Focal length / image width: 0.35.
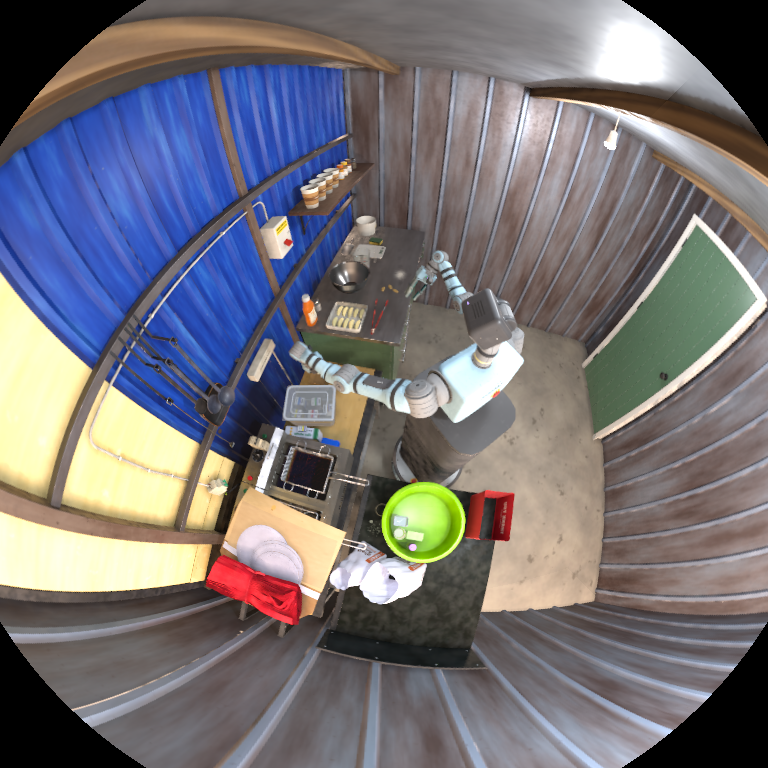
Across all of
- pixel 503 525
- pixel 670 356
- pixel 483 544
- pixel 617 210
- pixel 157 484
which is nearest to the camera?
pixel 157 484

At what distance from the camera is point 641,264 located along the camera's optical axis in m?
1.544

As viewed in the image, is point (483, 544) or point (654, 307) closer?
point (483, 544)

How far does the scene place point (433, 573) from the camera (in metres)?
1.004

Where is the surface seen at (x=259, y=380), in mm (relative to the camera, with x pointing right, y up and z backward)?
(-626, 18, -1273)

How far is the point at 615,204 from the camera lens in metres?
1.249

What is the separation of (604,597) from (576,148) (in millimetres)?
3485

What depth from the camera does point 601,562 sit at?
4.846 ft

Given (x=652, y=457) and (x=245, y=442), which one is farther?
(x=652, y=457)

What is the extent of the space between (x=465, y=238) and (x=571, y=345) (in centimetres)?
177.4

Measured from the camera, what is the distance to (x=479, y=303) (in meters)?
0.611

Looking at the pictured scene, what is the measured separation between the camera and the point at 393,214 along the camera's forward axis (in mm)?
1996

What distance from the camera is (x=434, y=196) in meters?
1.771

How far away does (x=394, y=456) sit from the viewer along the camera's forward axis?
1817mm

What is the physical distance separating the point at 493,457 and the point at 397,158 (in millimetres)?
2462

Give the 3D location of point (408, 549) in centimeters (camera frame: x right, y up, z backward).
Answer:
(10.9, -73.9, -105.9)

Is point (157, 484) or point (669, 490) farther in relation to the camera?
point (669, 490)

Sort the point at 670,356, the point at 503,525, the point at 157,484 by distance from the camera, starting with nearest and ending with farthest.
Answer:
the point at 157,484 → the point at 503,525 → the point at 670,356

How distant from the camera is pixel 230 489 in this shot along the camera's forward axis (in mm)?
1050

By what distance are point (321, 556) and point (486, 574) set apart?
758mm

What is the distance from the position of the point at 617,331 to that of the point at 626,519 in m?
1.700

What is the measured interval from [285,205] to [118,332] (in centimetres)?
103.2

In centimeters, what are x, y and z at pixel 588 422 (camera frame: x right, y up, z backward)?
(203.1, -38.2, -215.5)
